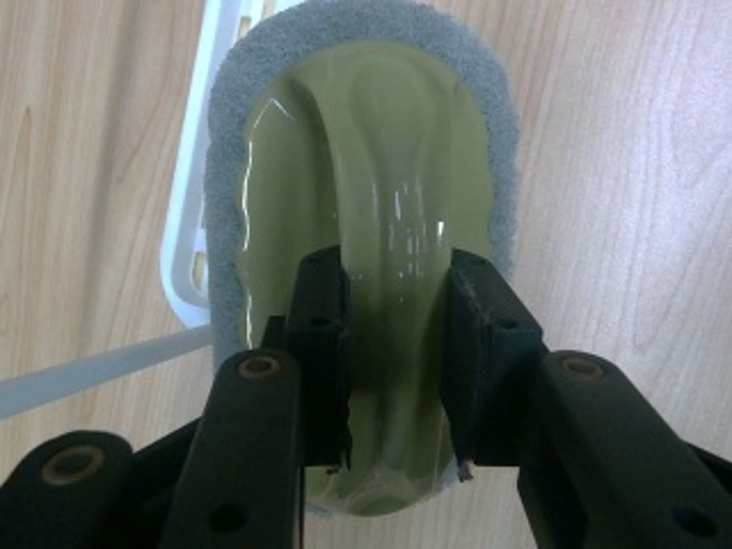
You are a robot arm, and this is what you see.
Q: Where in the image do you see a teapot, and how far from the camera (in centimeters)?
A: I can't find the teapot in this picture.
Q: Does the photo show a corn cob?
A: no
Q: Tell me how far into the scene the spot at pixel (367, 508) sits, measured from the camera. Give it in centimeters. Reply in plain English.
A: The range from the camera to the spot at pixel (367, 508) is 10.5 centimeters.
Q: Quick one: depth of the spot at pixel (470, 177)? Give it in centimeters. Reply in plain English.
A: The distance between the lens and the spot at pixel (470, 177) is 11.3 centimeters.
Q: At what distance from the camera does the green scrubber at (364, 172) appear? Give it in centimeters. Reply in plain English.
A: From the viewpoint of this photo, the green scrubber at (364, 172) is 9.4 centimeters away.
